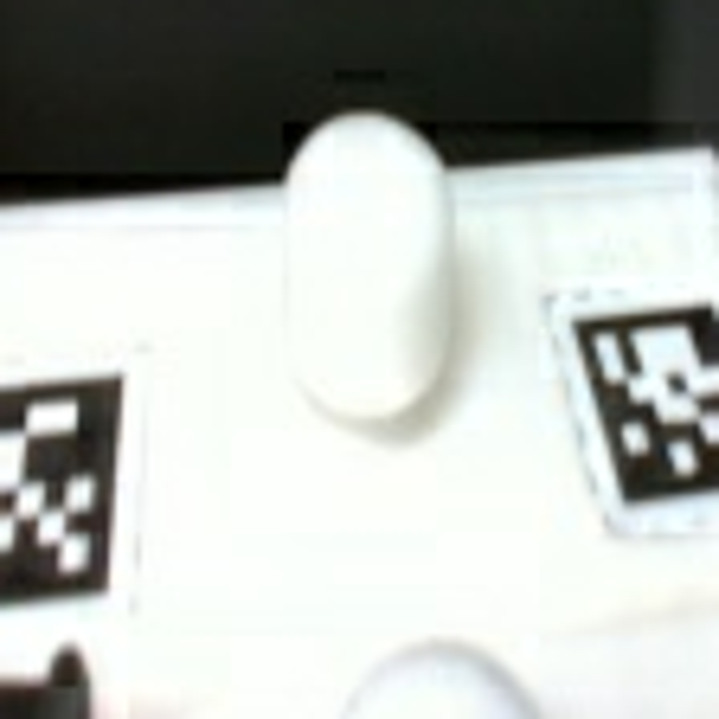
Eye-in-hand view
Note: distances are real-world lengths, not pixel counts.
**Please determine how far apart pixel 54,138 and pixel 426,9 are. A rough figure will do. Reply in plain English.**
Estimated: 5 cm.

**the depth at pixel 497,93? A rough figure will do. Reply in plain English.**
Pixel 497,93 sits about 15 cm away.

**What's the length of the vector from pixel 497,93 to pixel 67,144? A rough figure will do. Reply in plain English.**
Around 6 cm.

